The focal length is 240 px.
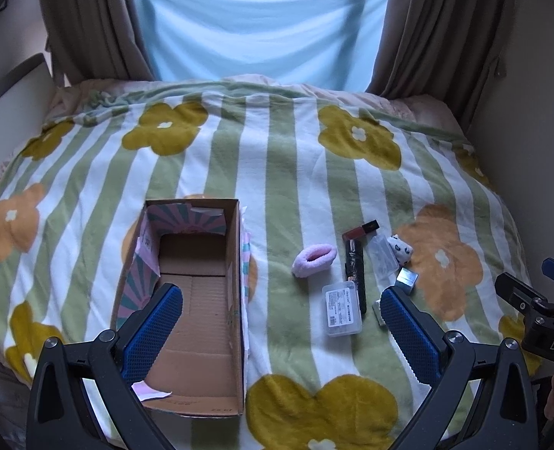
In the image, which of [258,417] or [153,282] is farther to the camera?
[153,282]

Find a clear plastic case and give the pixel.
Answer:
[342, 310]

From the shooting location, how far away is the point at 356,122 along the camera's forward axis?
0.632 m

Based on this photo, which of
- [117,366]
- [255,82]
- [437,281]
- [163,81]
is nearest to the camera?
[117,366]

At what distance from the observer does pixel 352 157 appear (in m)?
0.553

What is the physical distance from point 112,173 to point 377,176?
0.654 metres

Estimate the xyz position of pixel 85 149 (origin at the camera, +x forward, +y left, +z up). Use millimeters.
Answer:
(537, 612, 234)

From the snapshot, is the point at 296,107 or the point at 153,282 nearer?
the point at 153,282

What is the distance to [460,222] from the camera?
48.2 centimetres

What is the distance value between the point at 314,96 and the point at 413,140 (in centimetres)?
36.2

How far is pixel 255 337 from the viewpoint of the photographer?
35.2 centimetres

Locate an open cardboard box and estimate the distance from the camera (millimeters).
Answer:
[190, 303], 366 millimeters

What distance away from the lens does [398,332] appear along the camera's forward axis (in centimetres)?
8.6

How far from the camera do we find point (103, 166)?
1.581 ft

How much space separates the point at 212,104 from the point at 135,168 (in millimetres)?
307

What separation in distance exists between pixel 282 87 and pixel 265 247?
0.541 metres

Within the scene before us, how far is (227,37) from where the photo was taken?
0.778 m

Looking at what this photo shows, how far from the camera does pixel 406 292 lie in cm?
39.8

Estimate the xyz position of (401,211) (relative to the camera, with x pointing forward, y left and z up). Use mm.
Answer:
(504, -294, 31)

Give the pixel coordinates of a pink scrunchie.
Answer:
(314, 259)
